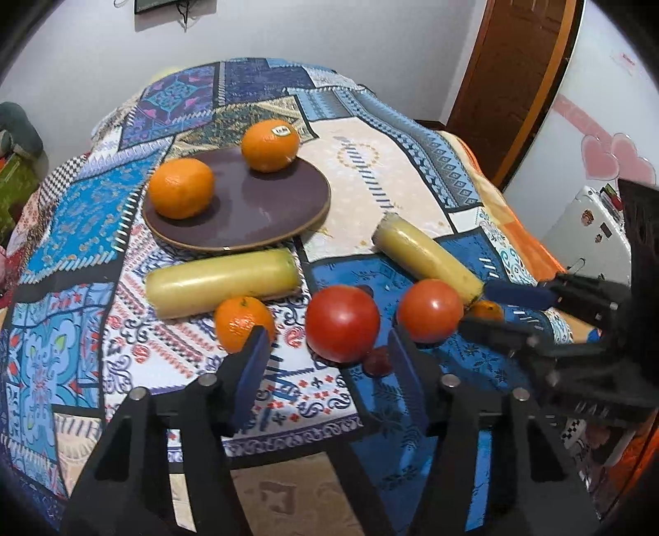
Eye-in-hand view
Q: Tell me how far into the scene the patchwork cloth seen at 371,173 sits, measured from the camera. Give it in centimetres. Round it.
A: 29 cm.
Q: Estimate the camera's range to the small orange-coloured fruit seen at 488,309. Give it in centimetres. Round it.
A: 18 cm.
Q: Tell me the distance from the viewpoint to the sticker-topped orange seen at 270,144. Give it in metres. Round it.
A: 0.24 m.
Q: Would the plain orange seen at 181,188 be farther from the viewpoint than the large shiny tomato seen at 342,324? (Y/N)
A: Y.
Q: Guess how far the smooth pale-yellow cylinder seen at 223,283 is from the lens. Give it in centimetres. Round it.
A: 15 cm.
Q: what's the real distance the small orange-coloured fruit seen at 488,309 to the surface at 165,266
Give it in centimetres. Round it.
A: 27 cm.
